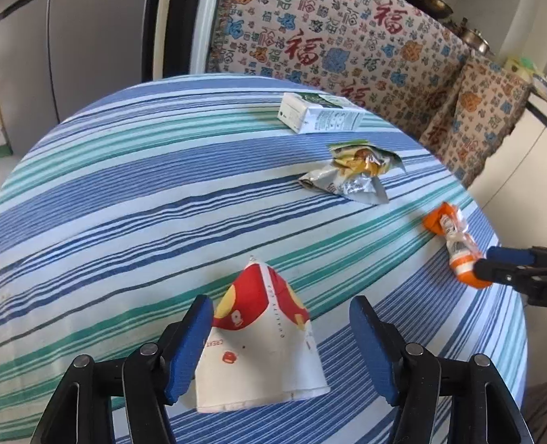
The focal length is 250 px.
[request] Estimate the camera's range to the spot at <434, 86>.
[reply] 28.1 inches
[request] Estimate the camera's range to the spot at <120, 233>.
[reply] 5.6 inches
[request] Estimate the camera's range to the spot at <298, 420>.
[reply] 3.8 inches
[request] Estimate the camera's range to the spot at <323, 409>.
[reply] 4.0 inches
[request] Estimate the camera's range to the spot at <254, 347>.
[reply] 4.0 inches
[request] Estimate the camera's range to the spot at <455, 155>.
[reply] 29.3 inches
